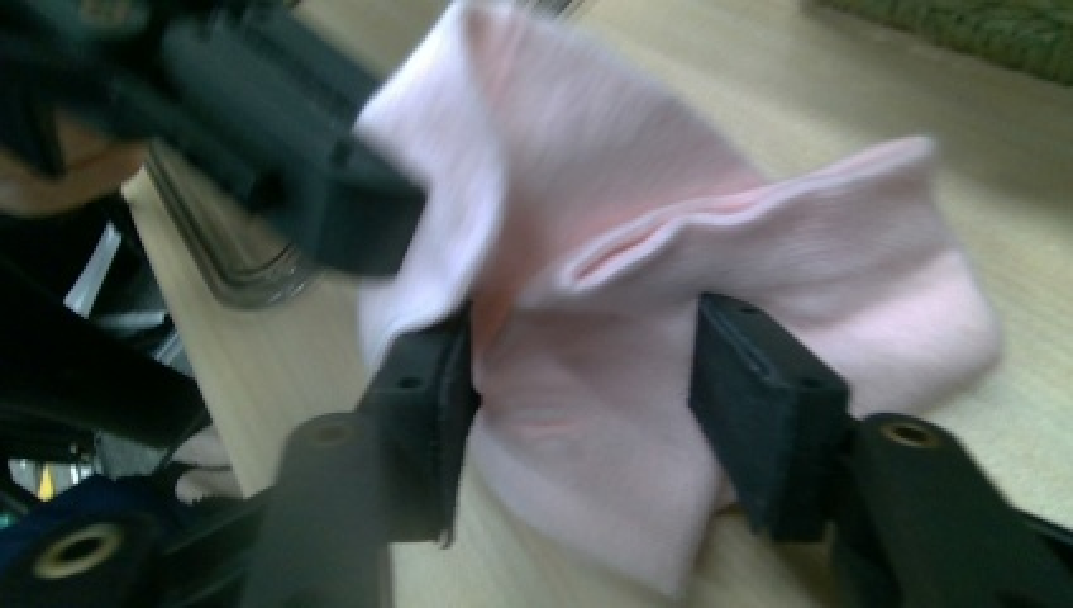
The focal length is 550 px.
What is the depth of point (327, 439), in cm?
6.2
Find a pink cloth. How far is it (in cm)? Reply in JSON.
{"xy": [601, 214], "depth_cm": 9.1}
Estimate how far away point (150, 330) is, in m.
1.201
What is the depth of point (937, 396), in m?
0.088
